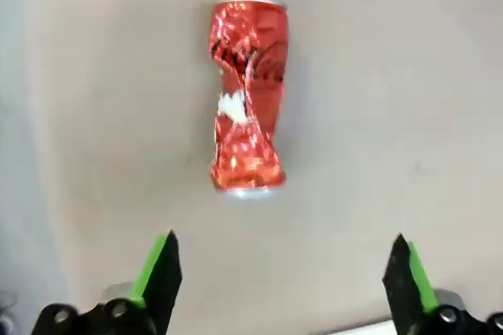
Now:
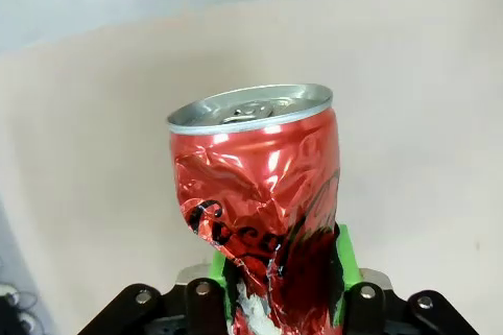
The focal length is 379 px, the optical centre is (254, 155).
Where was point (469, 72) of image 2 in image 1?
[394, 18]
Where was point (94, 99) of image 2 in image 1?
[120, 23]
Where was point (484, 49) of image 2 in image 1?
[406, 2]
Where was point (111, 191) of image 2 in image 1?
[122, 95]
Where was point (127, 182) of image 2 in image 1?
[136, 87]
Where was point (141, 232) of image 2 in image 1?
[141, 130]
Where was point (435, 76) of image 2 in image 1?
[367, 19]
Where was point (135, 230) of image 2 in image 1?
[137, 128]
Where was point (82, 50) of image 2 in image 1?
out of view
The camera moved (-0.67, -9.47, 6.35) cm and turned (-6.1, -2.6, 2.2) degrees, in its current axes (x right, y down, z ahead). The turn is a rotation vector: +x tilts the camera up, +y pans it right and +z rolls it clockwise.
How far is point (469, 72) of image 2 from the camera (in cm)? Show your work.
In image 1: (394, 18)
Lens distortion: too large to triangulate
Estimated depth ≈ 19.6 cm
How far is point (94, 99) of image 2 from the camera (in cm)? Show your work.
In image 1: (120, 23)
Lens distortion: too large to triangulate
Estimated depth ≈ 19.6 cm
